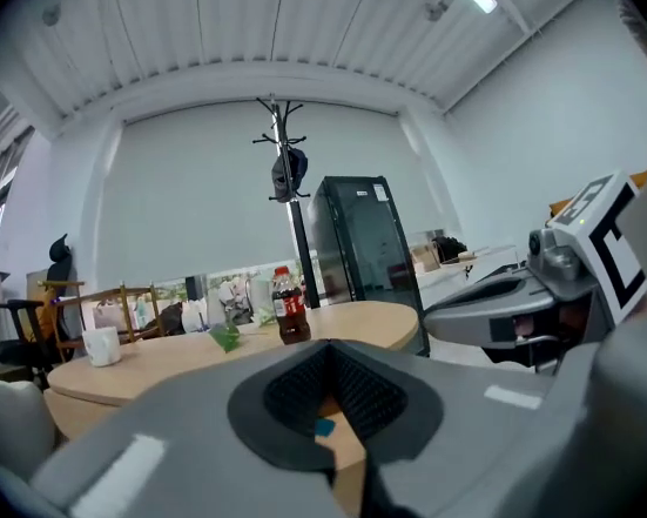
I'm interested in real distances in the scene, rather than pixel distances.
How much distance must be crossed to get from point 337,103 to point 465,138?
212.6cm

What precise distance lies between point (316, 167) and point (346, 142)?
534mm

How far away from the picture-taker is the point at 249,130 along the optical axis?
1425 mm

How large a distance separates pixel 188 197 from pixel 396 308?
161.0 cm

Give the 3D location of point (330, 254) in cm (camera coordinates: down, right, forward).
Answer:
(-2.6, 3.8, 96.1)

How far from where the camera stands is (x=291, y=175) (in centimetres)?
88.1

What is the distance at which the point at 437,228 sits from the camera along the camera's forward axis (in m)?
1.85

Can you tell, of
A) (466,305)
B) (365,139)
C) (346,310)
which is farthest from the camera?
(365,139)

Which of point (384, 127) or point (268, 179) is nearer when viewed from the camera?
point (268, 179)

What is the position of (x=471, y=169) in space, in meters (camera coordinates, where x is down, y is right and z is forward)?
(-1.375, 2.277, 2.060)

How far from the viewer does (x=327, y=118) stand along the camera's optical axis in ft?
5.54

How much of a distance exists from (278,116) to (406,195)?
4.919 feet

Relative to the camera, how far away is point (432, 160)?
1828 millimetres

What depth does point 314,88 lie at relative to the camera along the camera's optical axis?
1.58 meters

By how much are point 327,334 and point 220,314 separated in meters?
0.88

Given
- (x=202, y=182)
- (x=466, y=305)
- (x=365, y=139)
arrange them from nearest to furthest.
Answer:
(x=466, y=305) < (x=202, y=182) < (x=365, y=139)

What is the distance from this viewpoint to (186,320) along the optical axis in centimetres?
91.8

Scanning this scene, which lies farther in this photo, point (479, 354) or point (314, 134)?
point (314, 134)

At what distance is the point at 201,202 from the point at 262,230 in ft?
1.83

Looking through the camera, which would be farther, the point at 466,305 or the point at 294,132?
the point at 294,132

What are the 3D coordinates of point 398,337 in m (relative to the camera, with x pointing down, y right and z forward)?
(0.130, 0.122, 0.264)

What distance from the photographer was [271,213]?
1367 millimetres

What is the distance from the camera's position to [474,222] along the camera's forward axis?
1803 mm
